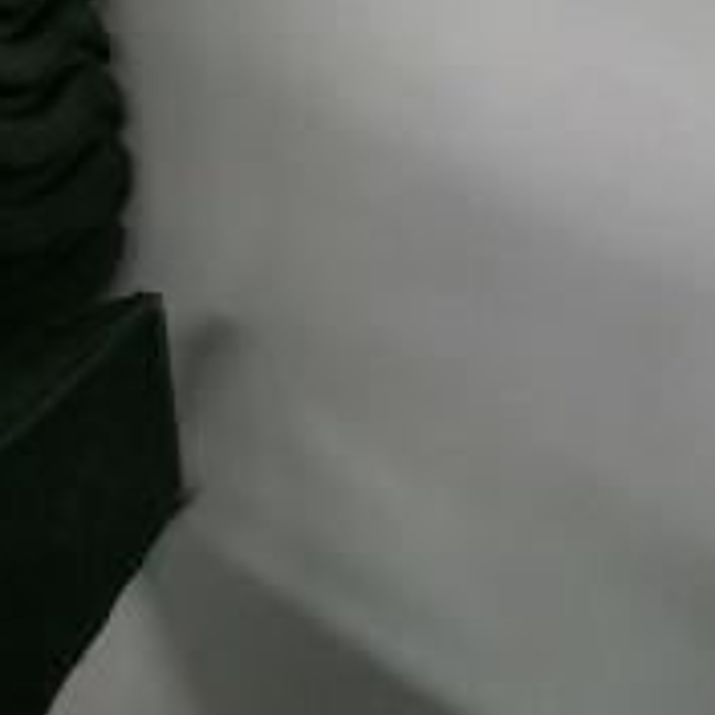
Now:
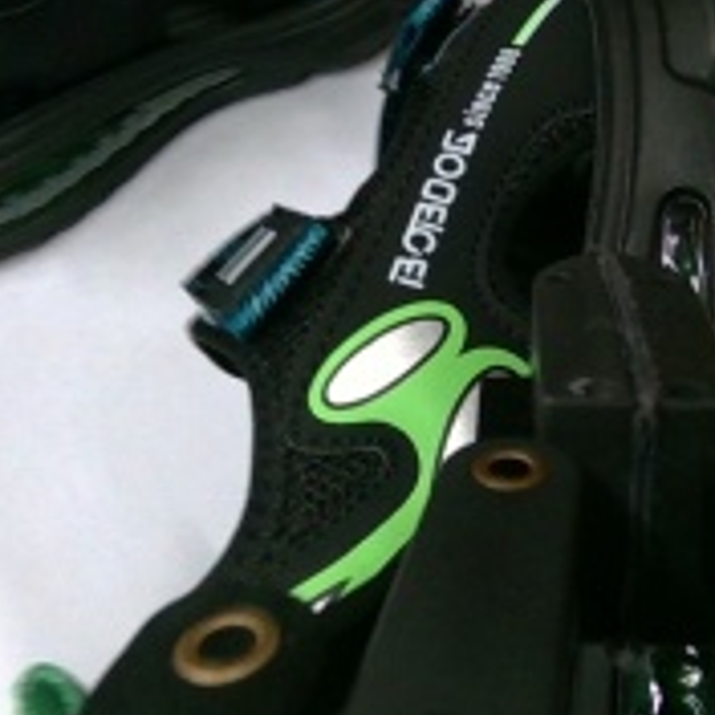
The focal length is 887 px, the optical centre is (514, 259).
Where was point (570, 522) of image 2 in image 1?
on the gripper
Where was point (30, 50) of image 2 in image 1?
out of view
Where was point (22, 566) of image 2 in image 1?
out of view
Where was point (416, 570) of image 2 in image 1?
on the gripper
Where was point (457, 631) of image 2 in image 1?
on the gripper
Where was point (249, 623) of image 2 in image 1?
on the gripper
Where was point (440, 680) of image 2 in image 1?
on the gripper
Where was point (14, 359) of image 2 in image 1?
out of view
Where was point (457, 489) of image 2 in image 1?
on the gripper
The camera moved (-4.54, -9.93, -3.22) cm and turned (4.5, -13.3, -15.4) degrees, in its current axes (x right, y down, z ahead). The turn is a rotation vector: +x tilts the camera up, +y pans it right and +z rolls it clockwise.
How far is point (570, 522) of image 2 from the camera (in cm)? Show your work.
In image 1: it moves with the camera, so can't triangulate
Estimated depth ≈ 6.6 cm
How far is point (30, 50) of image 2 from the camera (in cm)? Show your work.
In image 1: out of view, so can't triangulate
Estimated depth ≈ 19.4 cm
